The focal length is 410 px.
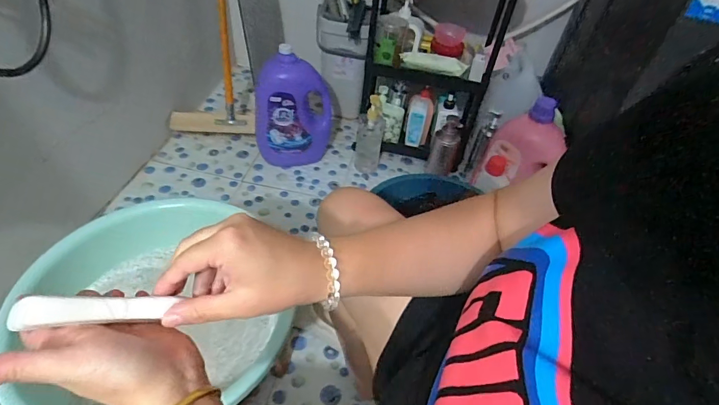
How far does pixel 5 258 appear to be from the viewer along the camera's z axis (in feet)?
2.75

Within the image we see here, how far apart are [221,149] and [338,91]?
0.45m

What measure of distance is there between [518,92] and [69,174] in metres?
1.25

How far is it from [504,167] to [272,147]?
66.3 centimetres

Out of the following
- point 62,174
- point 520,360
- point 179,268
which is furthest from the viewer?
point 62,174

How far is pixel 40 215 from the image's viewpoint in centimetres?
90.2

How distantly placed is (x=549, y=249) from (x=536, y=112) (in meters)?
0.86

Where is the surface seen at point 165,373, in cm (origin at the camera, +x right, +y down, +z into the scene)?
(-11.9, 10.5, 24.9)

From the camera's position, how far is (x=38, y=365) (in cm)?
22.6

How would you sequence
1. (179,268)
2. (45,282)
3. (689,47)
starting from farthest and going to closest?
(689,47) → (45,282) → (179,268)

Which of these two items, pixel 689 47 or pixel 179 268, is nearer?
pixel 179 268

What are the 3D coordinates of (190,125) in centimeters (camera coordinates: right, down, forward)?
(-54.3, -24.7, 131.3)

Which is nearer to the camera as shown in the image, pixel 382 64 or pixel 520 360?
pixel 520 360

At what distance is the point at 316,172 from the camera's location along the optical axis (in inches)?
50.54

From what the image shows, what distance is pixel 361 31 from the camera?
48.50 inches

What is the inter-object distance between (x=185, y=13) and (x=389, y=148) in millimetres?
758

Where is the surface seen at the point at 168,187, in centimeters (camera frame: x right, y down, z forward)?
(-54.9, -4.2, 117.2)

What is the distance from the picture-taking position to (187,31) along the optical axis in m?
1.29

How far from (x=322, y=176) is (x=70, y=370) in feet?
3.49

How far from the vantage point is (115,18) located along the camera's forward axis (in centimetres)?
108.2

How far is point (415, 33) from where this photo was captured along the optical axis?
44.66 inches

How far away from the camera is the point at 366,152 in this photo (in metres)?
1.27
